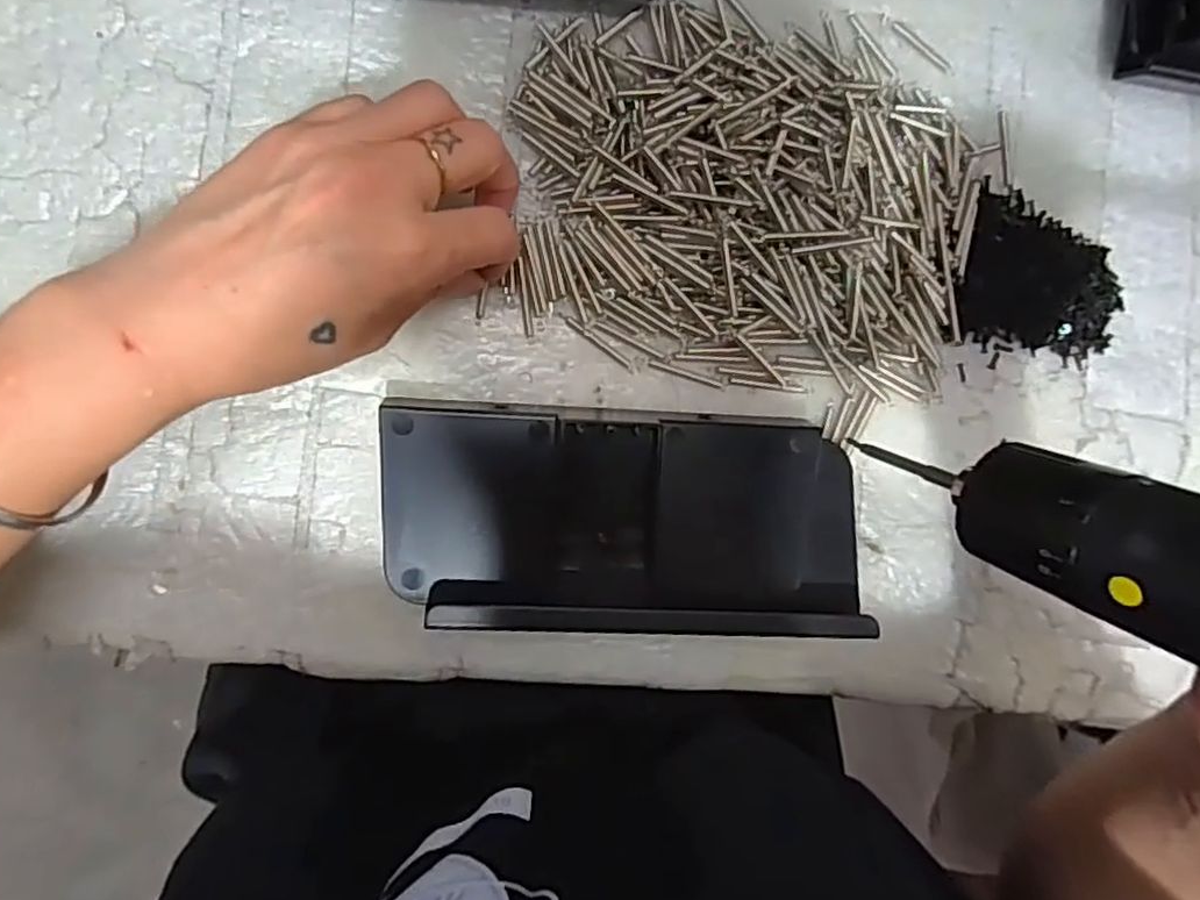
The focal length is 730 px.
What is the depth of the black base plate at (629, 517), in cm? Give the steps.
Endpoints: (382, 514), (856, 530)
True size ~ 18.2 cm
Apparent size = sqrt((856 - 382)**2 + (530 - 514)**2) = 474 px
Depth = focal length * true size / apparent size = 730 * 18.2 / 474 = 28.0 cm
